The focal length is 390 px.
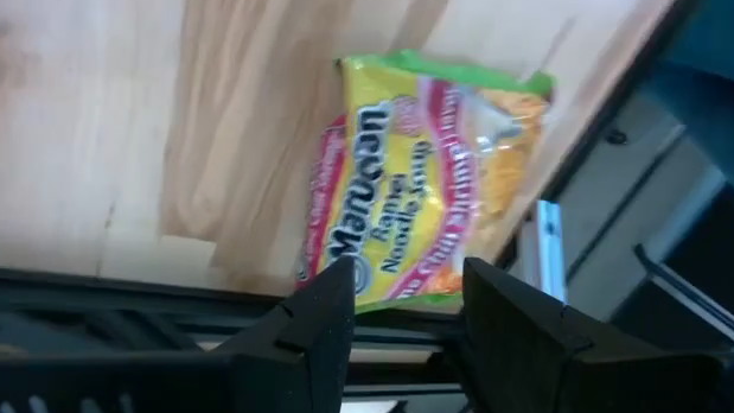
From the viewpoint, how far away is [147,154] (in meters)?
0.16

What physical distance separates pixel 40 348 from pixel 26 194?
71 mm

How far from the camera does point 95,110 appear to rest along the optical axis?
148mm

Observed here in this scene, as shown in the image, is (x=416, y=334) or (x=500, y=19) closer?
(x=500, y=19)

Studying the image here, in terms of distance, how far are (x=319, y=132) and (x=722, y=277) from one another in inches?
64.74

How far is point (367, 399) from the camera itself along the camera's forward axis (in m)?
0.26

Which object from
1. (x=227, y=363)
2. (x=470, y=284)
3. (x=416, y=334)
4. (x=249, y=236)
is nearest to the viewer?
(x=227, y=363)

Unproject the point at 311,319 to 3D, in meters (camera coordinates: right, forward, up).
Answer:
(-0.010, 0.069, -0.020)

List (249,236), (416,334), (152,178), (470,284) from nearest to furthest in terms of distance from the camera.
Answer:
(470,284) → (152,178) → (249,236) → (416,334)

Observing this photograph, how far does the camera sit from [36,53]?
0.13 meters

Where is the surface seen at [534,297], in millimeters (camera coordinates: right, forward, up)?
(34, 77, -19)

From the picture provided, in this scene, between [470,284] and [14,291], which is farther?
[14,291]

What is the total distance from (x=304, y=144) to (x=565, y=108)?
16.0cm

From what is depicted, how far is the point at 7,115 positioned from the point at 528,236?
0.26 metres

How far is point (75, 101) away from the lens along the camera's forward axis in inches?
5.65

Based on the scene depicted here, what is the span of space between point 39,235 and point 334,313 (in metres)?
0.16

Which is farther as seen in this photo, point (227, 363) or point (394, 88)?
point (394, 88)

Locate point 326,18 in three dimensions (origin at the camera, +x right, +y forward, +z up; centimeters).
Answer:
(-1.7, 15.9, 7.7)

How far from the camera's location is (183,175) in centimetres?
17.3

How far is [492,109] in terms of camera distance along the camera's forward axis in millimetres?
173

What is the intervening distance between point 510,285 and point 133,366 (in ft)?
0.24

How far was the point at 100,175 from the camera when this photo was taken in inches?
6.32

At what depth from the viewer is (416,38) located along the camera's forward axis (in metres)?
0.18
